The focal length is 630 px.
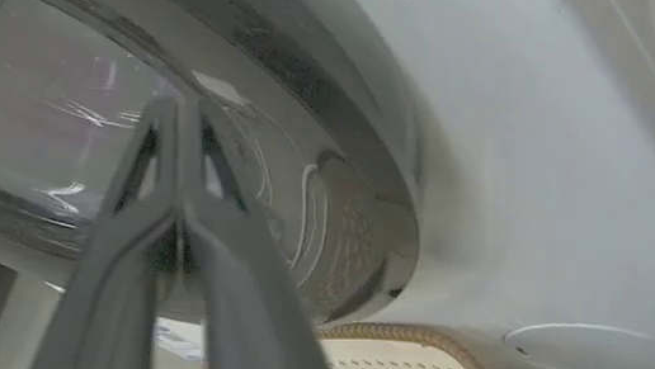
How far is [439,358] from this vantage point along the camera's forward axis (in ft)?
1.728

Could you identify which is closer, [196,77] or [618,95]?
[196,77]

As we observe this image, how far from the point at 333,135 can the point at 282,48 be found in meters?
0.044

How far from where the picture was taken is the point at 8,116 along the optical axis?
450 mm

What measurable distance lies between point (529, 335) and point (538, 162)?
0.743ft

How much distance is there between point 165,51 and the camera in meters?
0.205

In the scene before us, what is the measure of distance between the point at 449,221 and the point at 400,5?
16.6 centimetres

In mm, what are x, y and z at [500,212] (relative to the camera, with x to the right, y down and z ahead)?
(86, 12, 362)

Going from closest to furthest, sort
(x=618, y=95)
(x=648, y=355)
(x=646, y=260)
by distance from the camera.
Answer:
1. (x=618, y=95)
2. (x=646, y=260)
3. (x=648, y=355)

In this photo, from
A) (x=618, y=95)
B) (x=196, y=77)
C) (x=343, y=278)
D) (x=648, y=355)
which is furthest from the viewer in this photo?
(x=648, y=355)

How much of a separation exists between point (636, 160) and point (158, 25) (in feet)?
0.712

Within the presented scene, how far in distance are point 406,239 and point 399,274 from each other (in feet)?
0.117

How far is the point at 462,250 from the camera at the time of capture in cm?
41.1

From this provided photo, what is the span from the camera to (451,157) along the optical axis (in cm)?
32.5

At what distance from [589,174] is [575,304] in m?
0.153

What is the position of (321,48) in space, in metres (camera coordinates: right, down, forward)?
(-0.002, -0.046, 0.213)

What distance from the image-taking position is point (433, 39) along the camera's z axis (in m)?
0.257

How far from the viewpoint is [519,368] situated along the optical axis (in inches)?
22.96

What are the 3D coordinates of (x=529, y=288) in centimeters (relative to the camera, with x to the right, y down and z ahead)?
(12.0, 6.1, 44.1)

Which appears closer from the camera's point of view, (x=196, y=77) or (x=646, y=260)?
(x=196, y=77)

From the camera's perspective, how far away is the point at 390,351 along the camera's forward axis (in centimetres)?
55.5

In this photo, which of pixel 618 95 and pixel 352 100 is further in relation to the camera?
pixel 618 95

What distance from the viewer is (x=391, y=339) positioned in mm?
540
